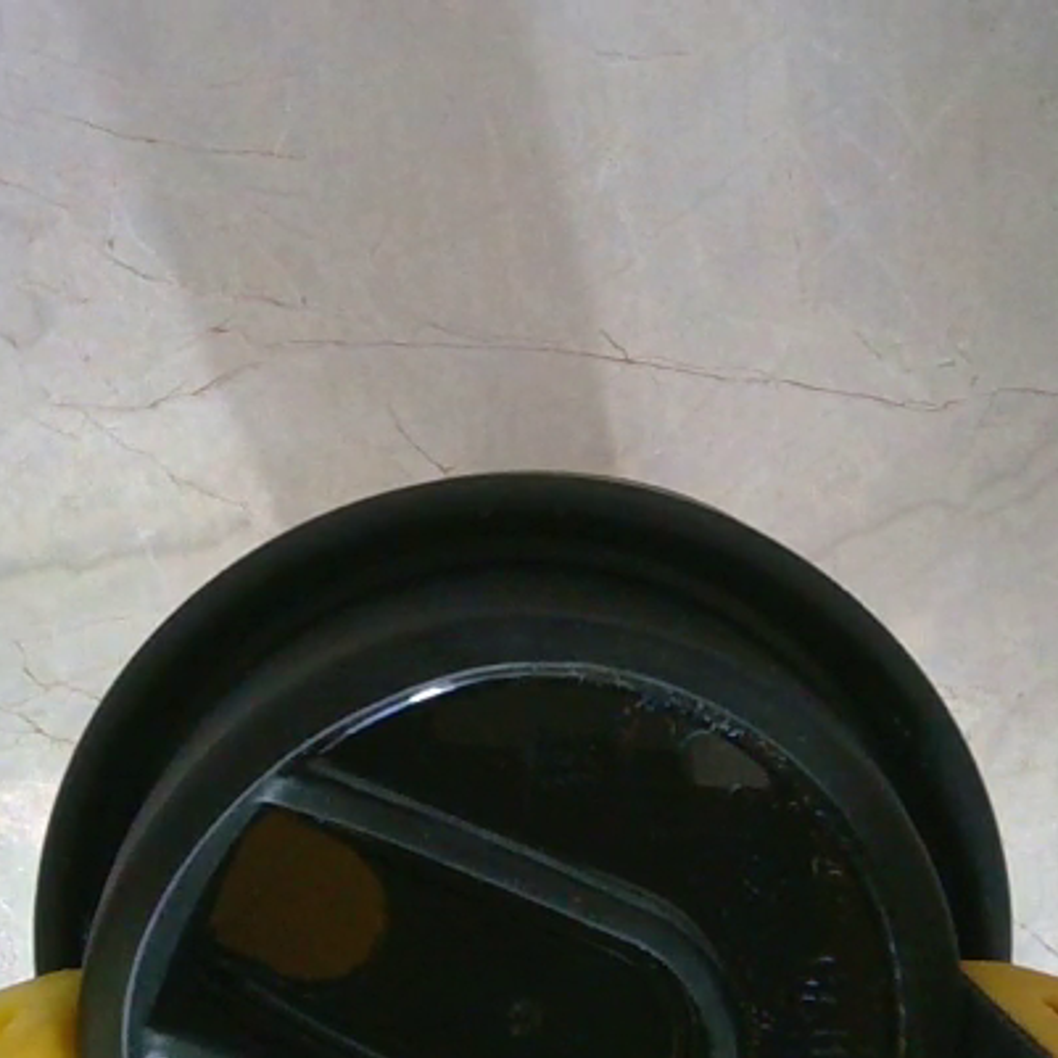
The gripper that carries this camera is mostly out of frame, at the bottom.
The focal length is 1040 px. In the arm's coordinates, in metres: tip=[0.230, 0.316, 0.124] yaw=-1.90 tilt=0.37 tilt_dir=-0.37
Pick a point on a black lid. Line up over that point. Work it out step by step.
Black lid: at (505, 850)
Where the gripper would land: (529, 1027)
Error right in the picture: about -0.001 m
Error up in the picture: about 0.020 m
Picture right, in the arm's axes = (cos(yaw), sin(yaw)) = (cos(-1.90), sin(-1.90)) = (-0.323, -0.946)
Picture up, in the arm's axes = (-sin(yaw), cos(yaw)) = (0.946, -0.323)
Move = error right * picture right + error up * picture up = -0.001 * (-0.323, -0.946) + 0.020 * (0.946, -0.323) = (0.019, -0.006) m
New position = tip + move = (0.230, 0.316) + (0.019, -0.006) = (0.249, 0.310) m
Length of the move = sqrt(0.019^2 + (-0.006)^2) = 0.01992 m
Lined up before moving (within 0.02 m)? 0.01992 < 0.02, so yes
